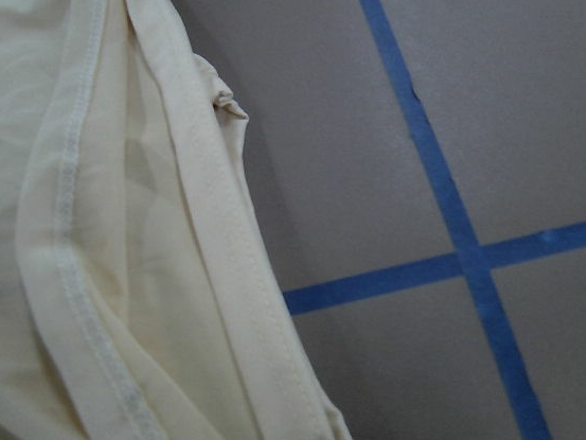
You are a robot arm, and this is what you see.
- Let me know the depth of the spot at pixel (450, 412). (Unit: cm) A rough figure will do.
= 17
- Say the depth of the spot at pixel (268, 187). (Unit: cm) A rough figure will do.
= 22
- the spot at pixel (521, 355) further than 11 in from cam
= no
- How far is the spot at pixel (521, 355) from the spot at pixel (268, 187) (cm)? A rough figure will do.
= 12
